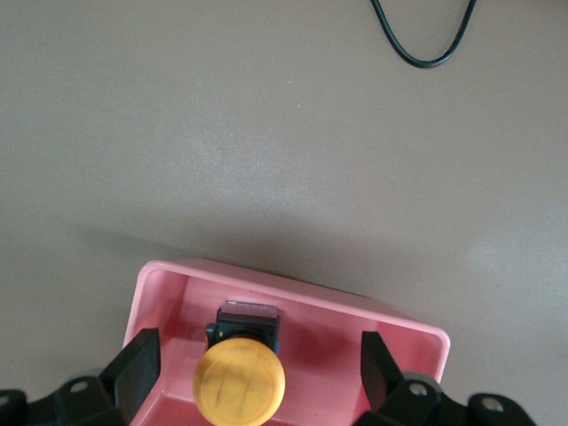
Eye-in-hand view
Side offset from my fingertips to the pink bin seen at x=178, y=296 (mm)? 54 millimetres to the left.
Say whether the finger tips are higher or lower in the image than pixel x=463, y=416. Higher.
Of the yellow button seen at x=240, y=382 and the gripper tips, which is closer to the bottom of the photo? The yellow button seen at x=240, y=382.
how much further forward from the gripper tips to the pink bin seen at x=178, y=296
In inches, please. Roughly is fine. 2 inches.
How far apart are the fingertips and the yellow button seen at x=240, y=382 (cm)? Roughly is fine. 3 centimetres.
